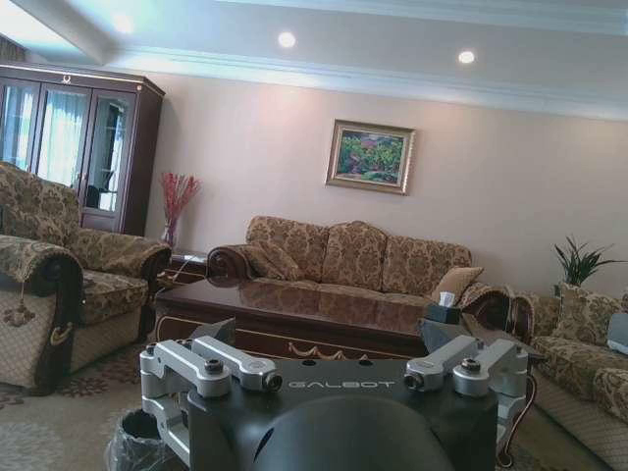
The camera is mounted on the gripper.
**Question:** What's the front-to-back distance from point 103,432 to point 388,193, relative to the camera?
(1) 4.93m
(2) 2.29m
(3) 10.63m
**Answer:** 2

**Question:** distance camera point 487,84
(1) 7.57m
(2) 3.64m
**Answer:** 2

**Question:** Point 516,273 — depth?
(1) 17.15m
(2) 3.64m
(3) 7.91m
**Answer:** 2

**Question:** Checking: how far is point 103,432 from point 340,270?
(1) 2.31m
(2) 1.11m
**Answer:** 1

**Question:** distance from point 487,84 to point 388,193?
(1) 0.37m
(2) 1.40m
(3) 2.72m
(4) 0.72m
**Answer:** 2

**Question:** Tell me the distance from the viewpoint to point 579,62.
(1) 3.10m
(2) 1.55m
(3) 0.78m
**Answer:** 1

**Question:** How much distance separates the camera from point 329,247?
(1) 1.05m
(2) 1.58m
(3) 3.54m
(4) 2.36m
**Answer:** 3

